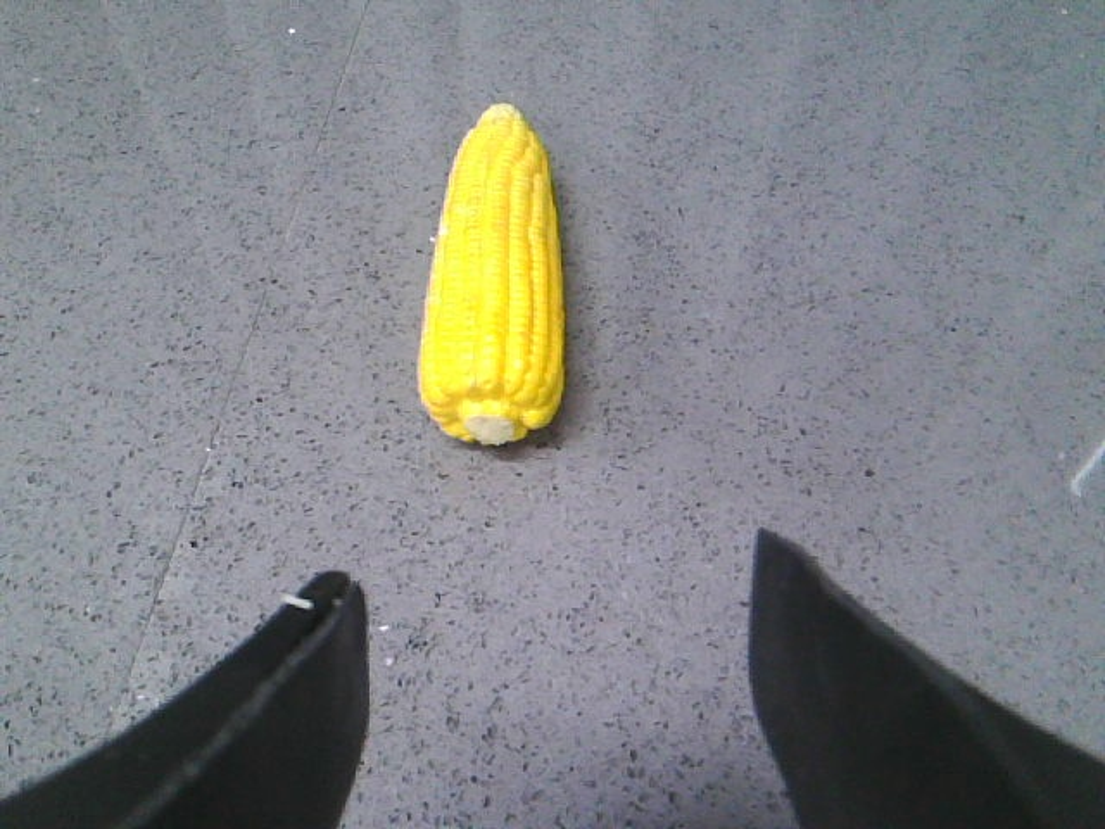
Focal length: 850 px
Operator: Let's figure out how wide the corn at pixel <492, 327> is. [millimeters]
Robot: 47
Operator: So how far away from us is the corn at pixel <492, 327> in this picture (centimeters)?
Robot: 28.4
